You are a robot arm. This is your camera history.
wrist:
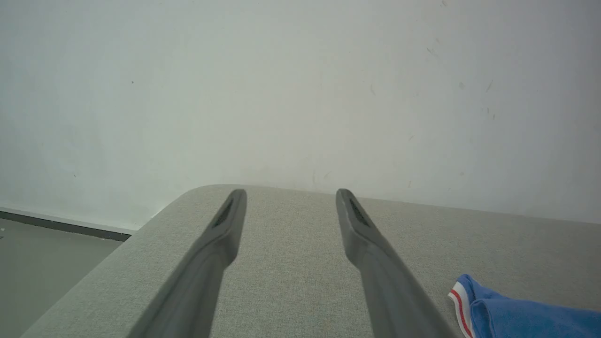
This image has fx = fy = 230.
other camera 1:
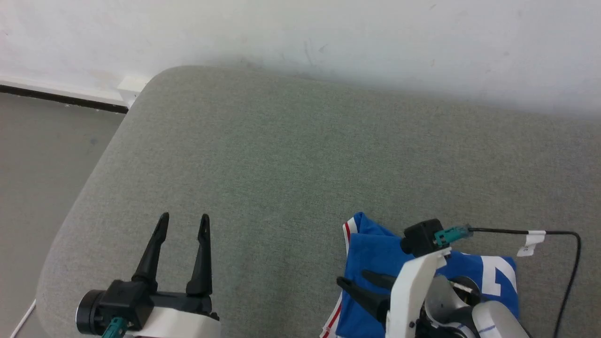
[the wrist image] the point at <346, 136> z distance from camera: 623 mm
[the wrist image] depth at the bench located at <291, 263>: 303 mm
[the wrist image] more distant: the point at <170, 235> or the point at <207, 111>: the point at <207, 111>
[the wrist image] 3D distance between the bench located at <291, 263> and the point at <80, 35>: 853 mm
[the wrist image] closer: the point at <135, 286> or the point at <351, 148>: the point at <135, 286>
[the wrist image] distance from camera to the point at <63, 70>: 654 mm
